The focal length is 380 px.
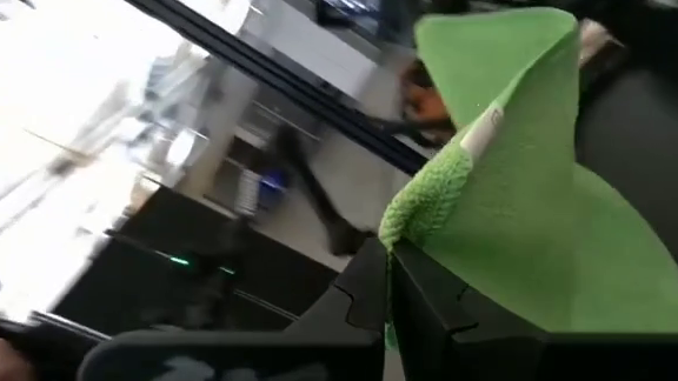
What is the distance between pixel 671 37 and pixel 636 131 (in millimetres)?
145

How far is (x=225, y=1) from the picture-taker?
4.42 m

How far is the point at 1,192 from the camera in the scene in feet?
12.08

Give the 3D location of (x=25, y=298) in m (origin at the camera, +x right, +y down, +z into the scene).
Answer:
(-2.819, 0.968, 3.469)

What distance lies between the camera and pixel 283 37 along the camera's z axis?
180.91 inches

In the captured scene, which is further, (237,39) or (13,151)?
(13,151)

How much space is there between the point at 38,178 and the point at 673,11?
4.87m

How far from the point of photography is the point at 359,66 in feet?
15.08

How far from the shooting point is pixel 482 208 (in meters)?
0.13

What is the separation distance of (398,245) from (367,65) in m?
4.75

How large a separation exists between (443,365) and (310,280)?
2.85 metres

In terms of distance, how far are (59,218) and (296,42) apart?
3.19m

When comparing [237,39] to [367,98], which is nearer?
[237,39]

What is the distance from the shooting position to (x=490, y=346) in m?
0.05

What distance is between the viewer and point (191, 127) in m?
4.48

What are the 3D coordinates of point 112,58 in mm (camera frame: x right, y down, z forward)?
(-2368, -1385, 4005)

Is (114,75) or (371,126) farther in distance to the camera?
(114,75)

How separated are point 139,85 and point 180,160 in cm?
92.5

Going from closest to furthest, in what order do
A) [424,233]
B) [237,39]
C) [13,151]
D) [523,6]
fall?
[424,233] → [523,6] → [237,39] → [13,151]

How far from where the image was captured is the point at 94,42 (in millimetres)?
3842

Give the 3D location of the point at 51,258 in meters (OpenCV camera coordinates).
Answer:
(-2.791, 0.656, 3.736)

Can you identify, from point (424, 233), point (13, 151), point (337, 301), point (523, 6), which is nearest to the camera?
point (337, 301)

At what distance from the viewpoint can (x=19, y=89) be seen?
3528 millimetres
